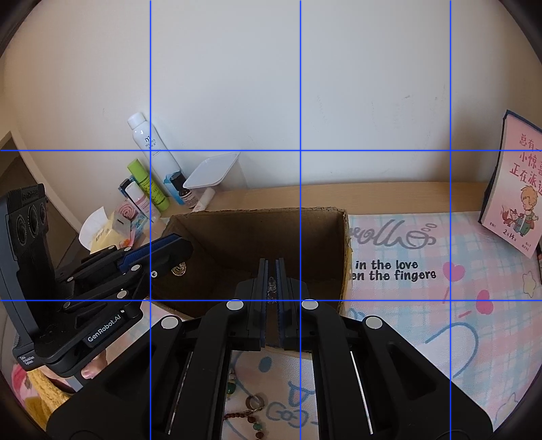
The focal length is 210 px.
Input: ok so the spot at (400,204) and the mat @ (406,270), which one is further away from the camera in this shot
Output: The spot at (400,204)
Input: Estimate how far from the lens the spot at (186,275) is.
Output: 22.7 cm
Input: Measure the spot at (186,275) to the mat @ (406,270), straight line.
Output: 25.8 cm
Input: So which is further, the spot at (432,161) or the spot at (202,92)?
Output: The spot at (202,92)
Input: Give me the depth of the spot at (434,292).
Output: 16.5 cm
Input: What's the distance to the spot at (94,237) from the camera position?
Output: 38.2 cm
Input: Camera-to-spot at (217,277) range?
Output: 27.1 cm
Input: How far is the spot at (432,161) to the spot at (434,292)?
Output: 21.3 cm
